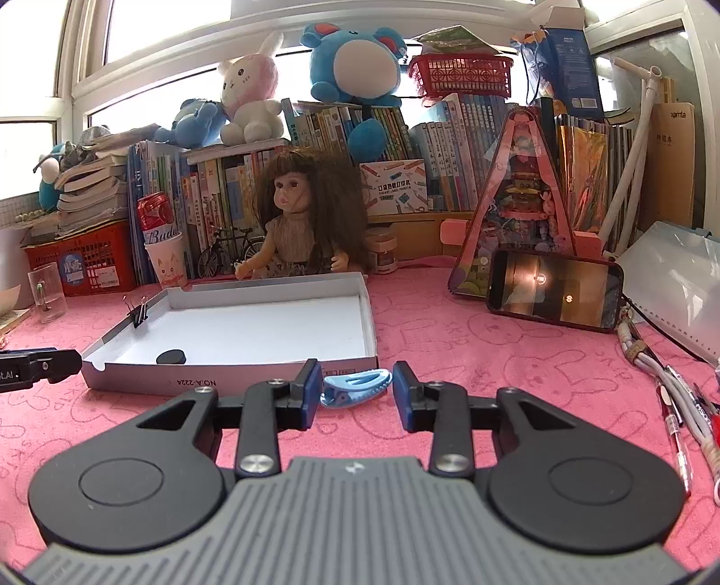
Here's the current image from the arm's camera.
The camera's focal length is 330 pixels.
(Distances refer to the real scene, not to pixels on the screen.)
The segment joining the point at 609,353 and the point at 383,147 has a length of 49 cm.
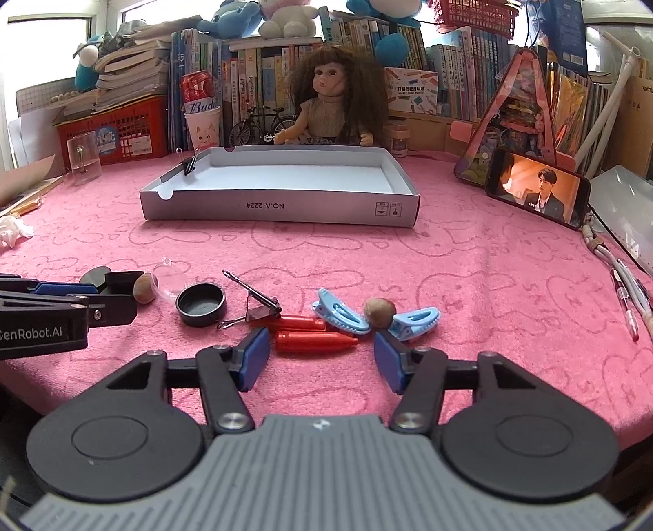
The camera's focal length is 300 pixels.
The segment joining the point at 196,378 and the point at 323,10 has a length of 73 cm.
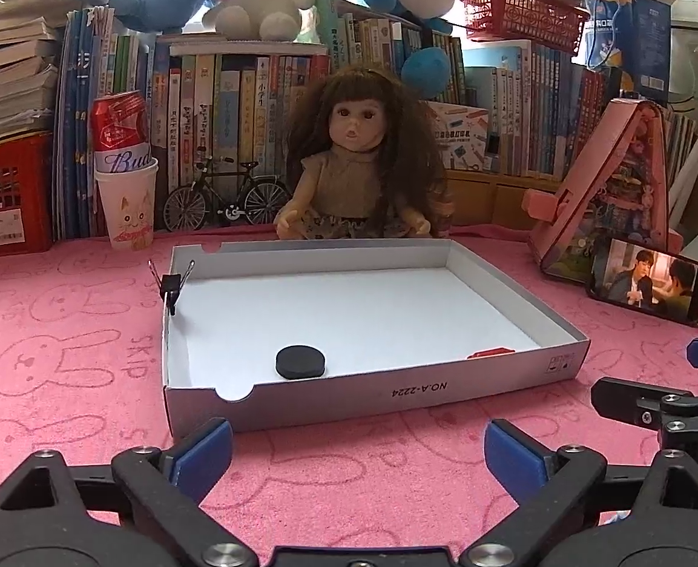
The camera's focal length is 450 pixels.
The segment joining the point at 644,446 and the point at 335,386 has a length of 22 cm.
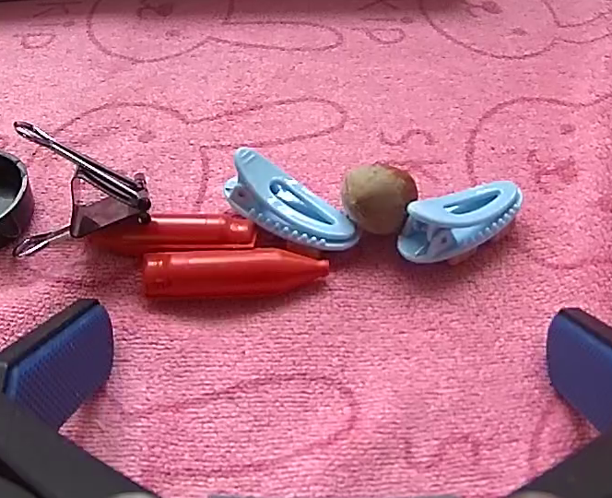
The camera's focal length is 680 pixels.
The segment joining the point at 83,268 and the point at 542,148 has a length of 15 cm.
